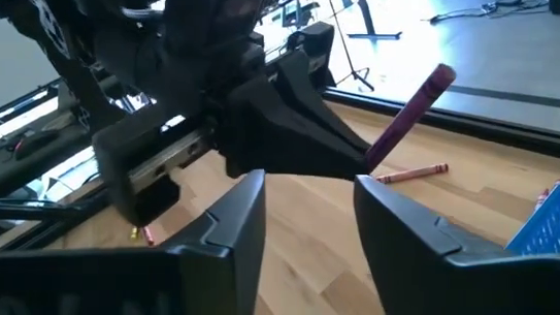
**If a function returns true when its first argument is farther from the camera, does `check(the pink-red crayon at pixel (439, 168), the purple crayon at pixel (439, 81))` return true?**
yes

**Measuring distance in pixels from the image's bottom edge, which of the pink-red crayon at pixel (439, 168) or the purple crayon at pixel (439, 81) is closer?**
the pink-red crayon

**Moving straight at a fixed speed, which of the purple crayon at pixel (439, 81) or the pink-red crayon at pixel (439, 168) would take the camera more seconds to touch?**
the pink-red crayon

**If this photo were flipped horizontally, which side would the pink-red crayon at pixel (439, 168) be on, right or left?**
left

